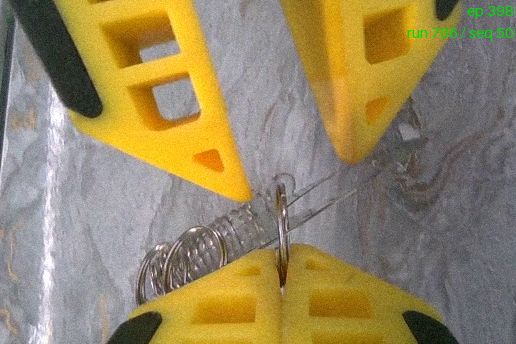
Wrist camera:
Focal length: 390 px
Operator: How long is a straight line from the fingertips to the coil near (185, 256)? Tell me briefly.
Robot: 7.3 inches.
